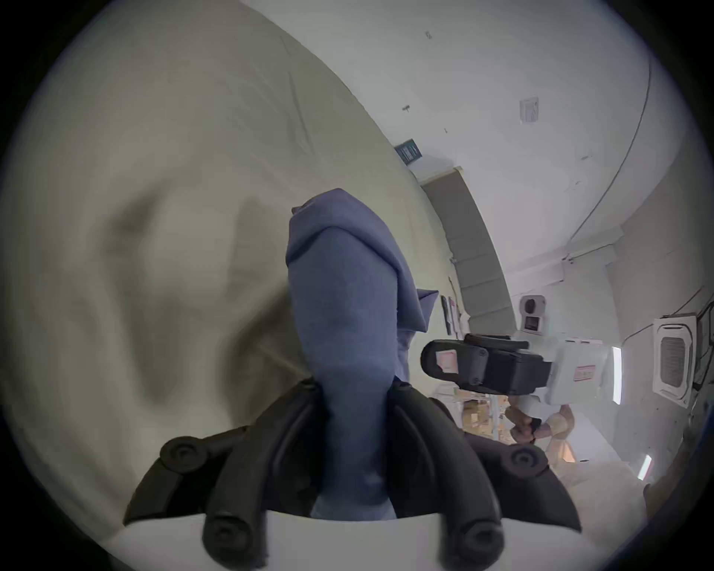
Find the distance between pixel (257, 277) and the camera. 0.138m
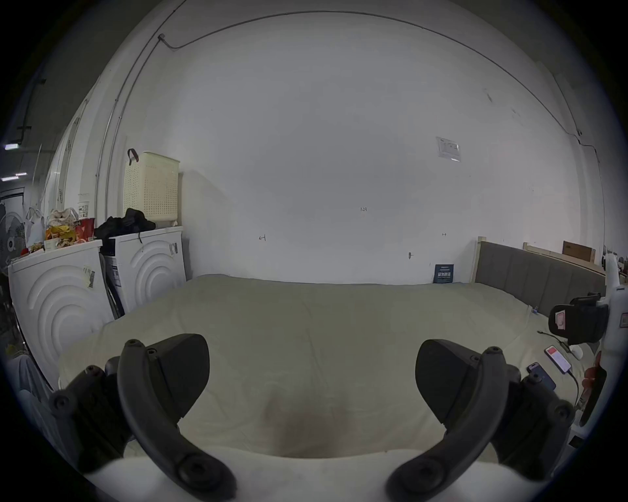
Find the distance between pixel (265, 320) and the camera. 0.666m
